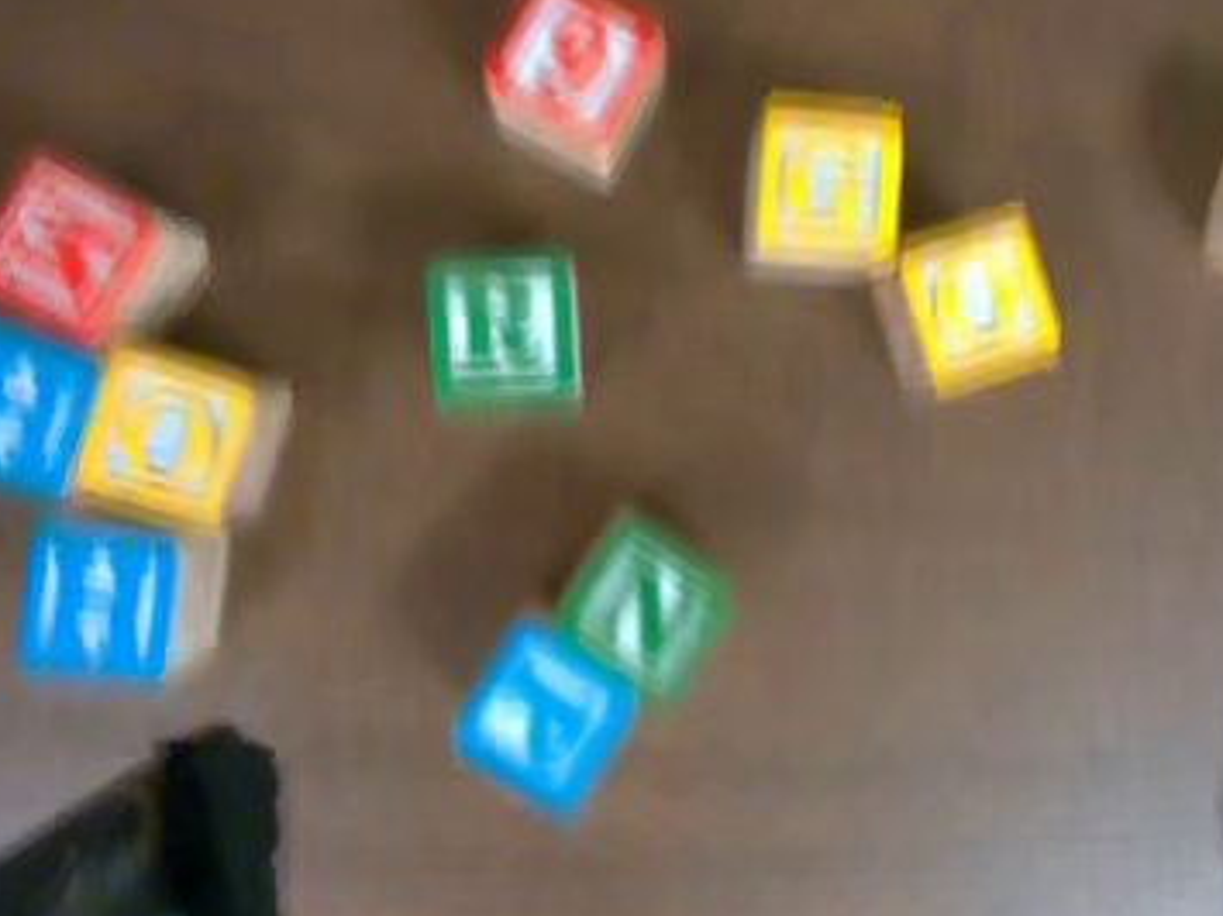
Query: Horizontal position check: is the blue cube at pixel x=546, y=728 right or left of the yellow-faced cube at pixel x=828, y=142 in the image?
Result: left
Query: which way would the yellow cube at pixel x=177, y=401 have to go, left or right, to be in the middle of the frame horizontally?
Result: right
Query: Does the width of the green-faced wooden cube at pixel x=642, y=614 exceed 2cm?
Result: Yes.
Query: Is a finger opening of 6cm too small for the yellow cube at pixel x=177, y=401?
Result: No.
